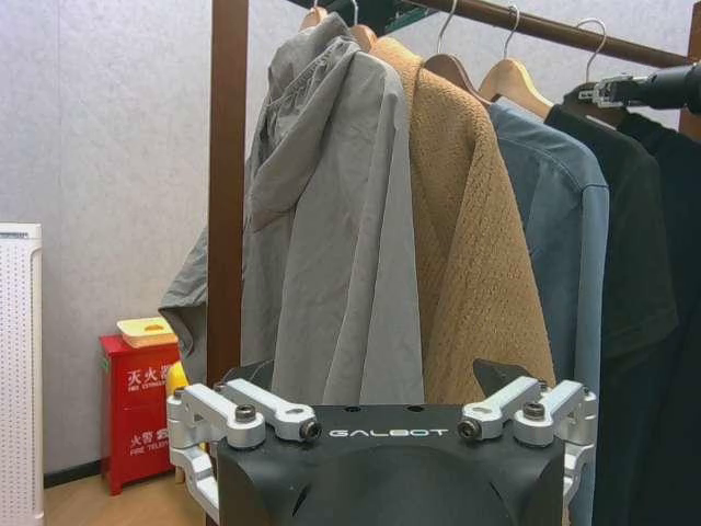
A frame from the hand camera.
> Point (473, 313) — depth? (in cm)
35.2 cm
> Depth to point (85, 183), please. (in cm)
170.6 cm
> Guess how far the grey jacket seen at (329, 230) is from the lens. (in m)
0.415 m
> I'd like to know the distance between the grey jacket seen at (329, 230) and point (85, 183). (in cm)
168.7 cm
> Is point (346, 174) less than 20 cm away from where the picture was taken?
No
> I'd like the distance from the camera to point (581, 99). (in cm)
59.1 cm
